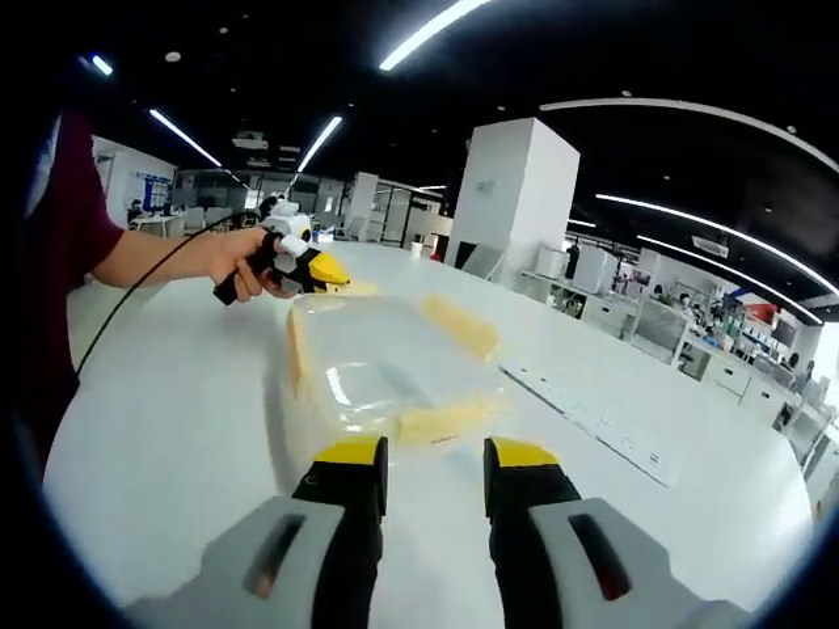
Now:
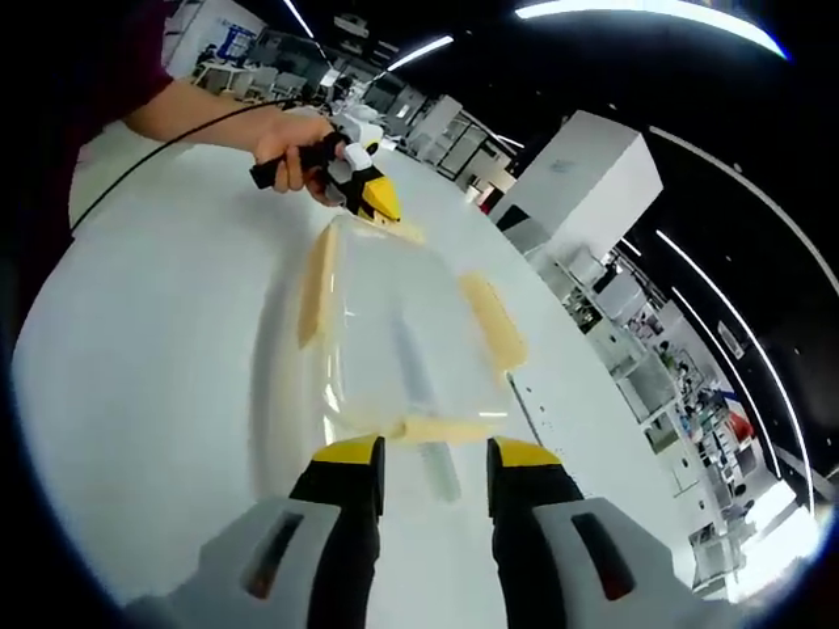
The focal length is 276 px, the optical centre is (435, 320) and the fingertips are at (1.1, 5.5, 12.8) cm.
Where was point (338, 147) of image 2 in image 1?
[276, 243]
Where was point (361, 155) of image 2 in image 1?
[297, 243]
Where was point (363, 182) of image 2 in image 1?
[307, 264]
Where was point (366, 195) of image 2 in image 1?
[314, 274]
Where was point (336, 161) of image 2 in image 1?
[279, 256]
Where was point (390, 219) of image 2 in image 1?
[340, 284]
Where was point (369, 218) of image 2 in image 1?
[323, 291]
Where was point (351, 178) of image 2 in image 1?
[297, 265]
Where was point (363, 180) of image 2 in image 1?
[306, 262]
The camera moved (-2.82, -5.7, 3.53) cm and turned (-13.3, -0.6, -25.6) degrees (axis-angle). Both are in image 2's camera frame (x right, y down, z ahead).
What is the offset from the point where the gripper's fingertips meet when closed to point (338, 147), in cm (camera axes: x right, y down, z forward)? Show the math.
Match in image 1: (276, 243)
Lens distortion: too large to triangulate
Estimated depth ≈ 22.3 cm
Right of the camera ≈ -9.7 cm
Down from the camera ≈ -17.3 cm
Offset = (right, down, depth) - fingertips = (-9.7, -17.3, 22.3) - (1.1, 5.5, 12.8) = (-10.8, -22.8, 9.5) cm
Would the fingertips close on that exact spot? no
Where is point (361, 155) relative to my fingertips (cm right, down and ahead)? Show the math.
Match in image 1: (297, 243)
Lens distortion: too large to triangulate
Estimated depth ≈ 22.2 cm
Right of the camera ≈ -7.1 cm
Down from the camera ≈ -15.8 cm
Offset = (right, down, depth) - fingertips = (-7.1, -15.8, 22.2) - (1.1, 5.5, 12.8) = (-8.2, -21.3, 9.4) cm
Would the fingertips close on that exact spot? no
